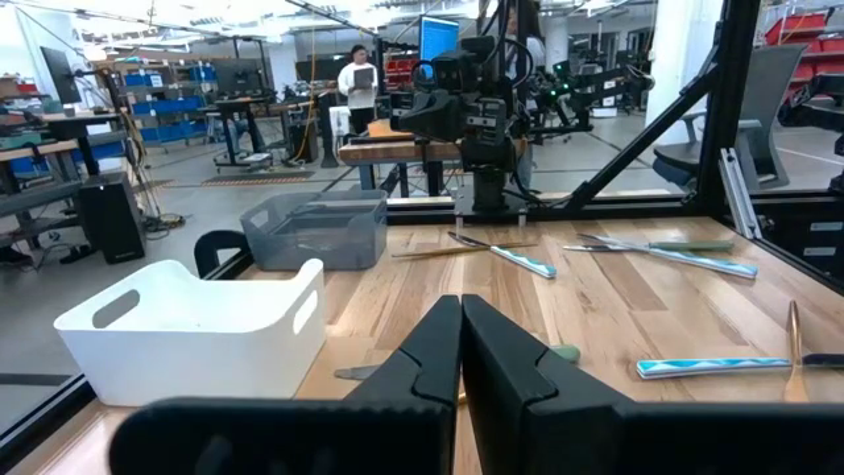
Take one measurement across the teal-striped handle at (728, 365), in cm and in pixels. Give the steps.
Physical span ≈ 12.2 cm
Endpoints: (637, 369), (790, 363)
Span in pixels = √((790 - 637)² + (369 - 363)²) = 153 px
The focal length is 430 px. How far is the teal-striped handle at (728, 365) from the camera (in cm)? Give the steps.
Depth = focal length · physical span / span in pixels = 430 · 12.2 / 153 = 34.3 cm
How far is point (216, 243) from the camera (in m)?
0.631
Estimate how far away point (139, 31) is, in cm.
429.4
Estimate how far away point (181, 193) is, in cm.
458.5
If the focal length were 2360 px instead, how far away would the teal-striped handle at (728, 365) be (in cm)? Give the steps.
Depth = focal length · physical span / span in pixels = 2360 · 12.2 / 153 = 188.2 cm
